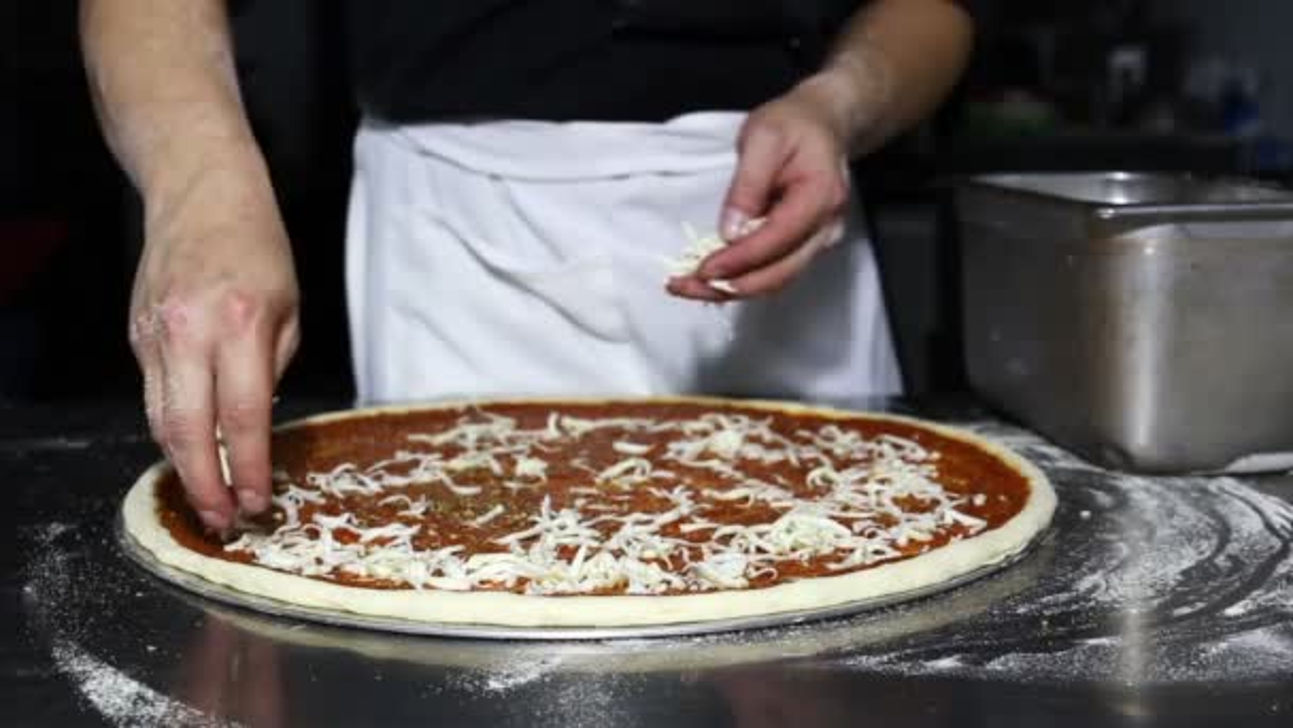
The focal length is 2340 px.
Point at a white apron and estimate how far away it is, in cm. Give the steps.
Location: (581, 271)
Opposite edges: (347, 233), (883, 318)
Size in the image = sqrt((883 - 347)^2 + (318 - 233)^2) = 543 px
Real size ≈ 36.1 cm
Distance = focal length * real size / size in the image = 2340 * 36.1 / 543 = 155.6 cm
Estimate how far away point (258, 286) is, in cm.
109.1
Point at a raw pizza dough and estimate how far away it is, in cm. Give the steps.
Location: (615, 603)
Opposite edges: (156, 558), (1049, 520)
Size in the image = sqrt((1049 - 156)^2 + (558 - 520)^2) = 894 px
Real size ≈ 41.7 cm
Distance = focal length * real size / size in the image = 2340 * 41.7 / 894 = 109.1 cm
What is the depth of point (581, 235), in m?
1.529
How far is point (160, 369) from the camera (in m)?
1.090
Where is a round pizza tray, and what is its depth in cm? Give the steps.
Location: (530, 633)
Opposite edges: (122, 550), (1015, 563)
Size in the image = sqrt((1015 - 122)^2 + (563 - 550)^2) = 893 px
Real size ≈ 43.6 cm
Distance = focal length * real size / size in the image = 2340 * 43.6 / 893 = 114.2 cm
